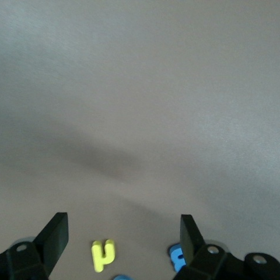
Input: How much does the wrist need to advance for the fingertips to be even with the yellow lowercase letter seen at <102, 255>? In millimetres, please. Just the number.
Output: 81
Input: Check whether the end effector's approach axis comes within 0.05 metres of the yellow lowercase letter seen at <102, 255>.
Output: No.
